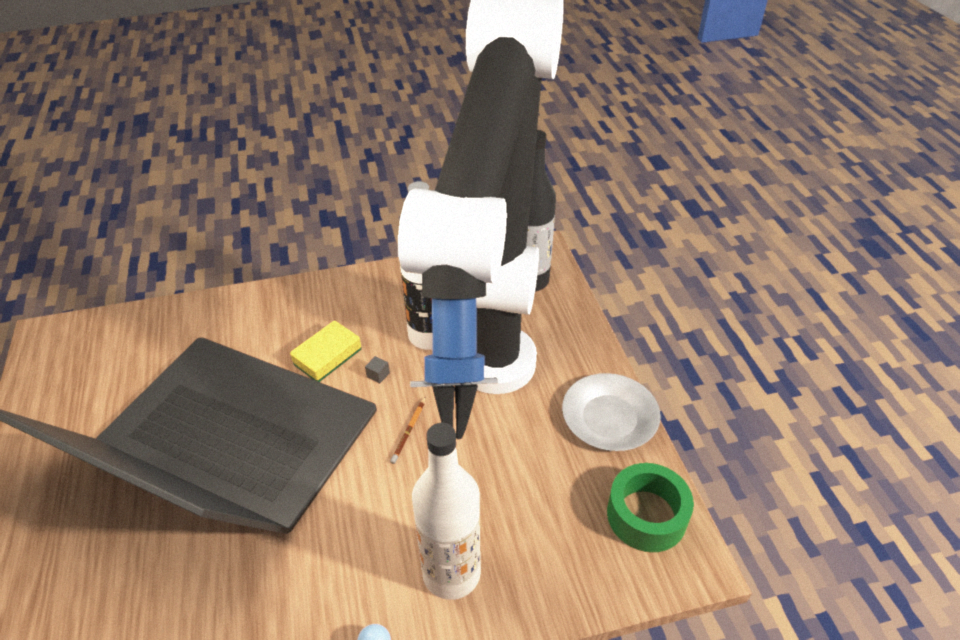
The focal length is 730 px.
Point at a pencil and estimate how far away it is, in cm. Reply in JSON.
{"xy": [407, 432], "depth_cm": 110.4}
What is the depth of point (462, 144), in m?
0.85
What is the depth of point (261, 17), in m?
3.63
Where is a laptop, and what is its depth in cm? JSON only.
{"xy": [224, 437], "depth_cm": 109.5}
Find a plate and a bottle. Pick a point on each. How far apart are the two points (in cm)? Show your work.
Plate: at (611, 412), depth ≈ 113.2 cm
Bottle: at (447, 519), depth ≈ 79.5 cm
Offset across the image ≈ 25.0 cm
Depth offset = 113.2 − 79.5 = 33.7 cm
Distance = √(offset across the image² + depth offset²) = √(25.0² + 33.7²) = 42.0 cm
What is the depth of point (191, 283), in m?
2.25
